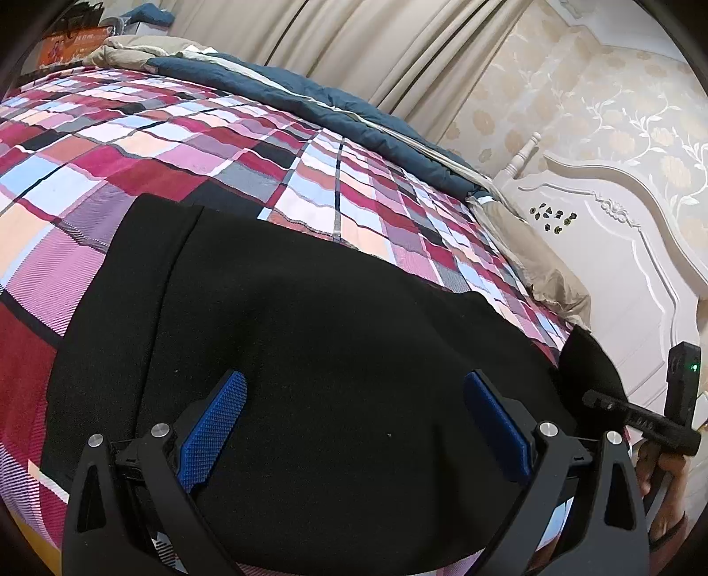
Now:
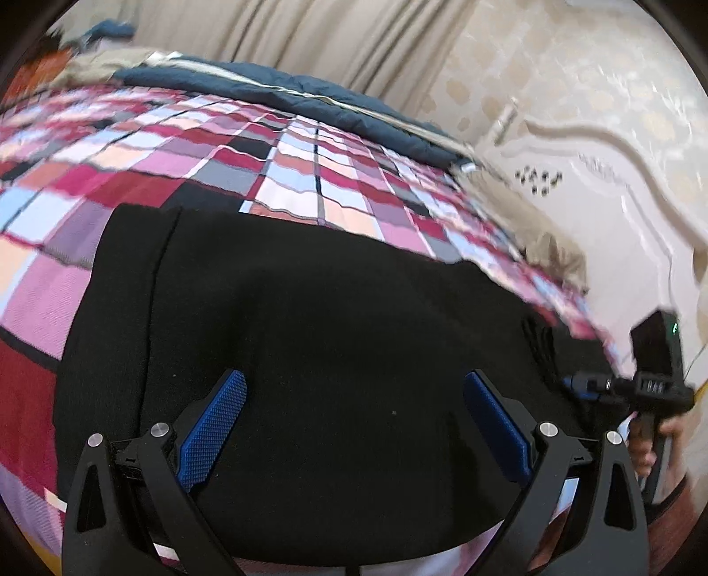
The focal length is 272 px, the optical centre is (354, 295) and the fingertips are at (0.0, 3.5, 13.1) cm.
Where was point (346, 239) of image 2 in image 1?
[359, 258]
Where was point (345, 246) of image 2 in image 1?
[357, 265]
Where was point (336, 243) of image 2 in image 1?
[349, 261]
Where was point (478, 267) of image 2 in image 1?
[484, 299]
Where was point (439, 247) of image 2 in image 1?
[448, 276]
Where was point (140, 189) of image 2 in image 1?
[162, 180]
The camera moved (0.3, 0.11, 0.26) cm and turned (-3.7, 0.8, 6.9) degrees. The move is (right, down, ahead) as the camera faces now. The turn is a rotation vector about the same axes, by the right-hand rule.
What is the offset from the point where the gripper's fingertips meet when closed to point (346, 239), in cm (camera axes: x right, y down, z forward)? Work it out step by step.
In image 1: (359, 258)
Lens distortion: small
Without the rotation = (359, 258) rotated by (3.7, -0.8, -6.9) degrees = (350, 240)
Disparity in x = 350 − 346 = 4 px, too small to triangulate
Depth by eye ≈ 18.1 cm
Right of the camera = (x − centre x) × depth ÷ focal length = (346 − 354) × 18.1 ÷ 272 = -0.5 cm
Down from the camera = (y − centre y) × depth ÷ focal length = (239 − 295) × 18.1 ÷ 272 = -3.7 cm
Offset = (right, down, depth) − fingertips = (-0.5, -3.7, 18.1) − (0.0, 3.5, 13.1) = (-0.5, -7.2, 5.0) cm
Between the fingers? no
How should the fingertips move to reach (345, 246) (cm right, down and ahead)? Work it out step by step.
In image 1: (357, 265)
Lens distortion: small
Without the rotation = (357, 265) rotated by (3.7, -0.8, -6.9) degrees = (348, 247)
Disparity in x = 348 − 345 = 3 px, too small to triangulate
Depth by eye ≈ 17.5 cm
Right of the camera = (x − centre x) × depth ÷ focal length = (345 − 354) × 17.5 ÷ 272 = -0.6 cm
Down from the camera = (y − centre y) × depth ÷ focal length = (246 − 295) × 17.5 ÷ 272 = -3.2 cm
Offset = (right, down, depth) − fingertips = (-0.6, -3.2, 17.5) − (0.0, 3.5, 13.1) = (-0.6, -6.7, 4.4) cm
Between the fingers? no
